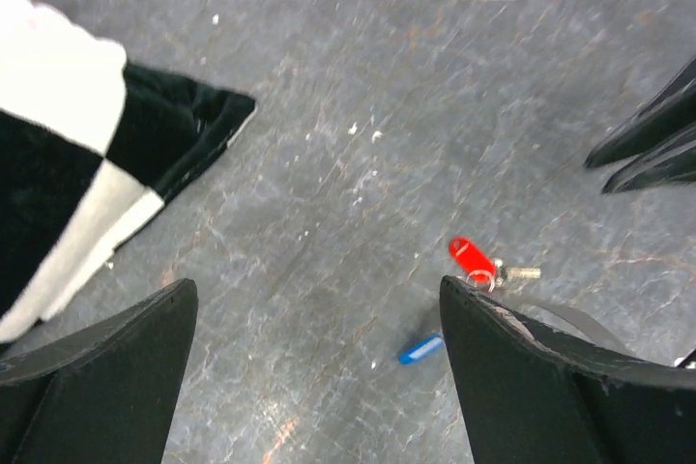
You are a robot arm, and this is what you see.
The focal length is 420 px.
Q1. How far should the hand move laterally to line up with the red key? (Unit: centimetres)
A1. right by 14.4

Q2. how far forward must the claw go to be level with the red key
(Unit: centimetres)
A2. 14.0

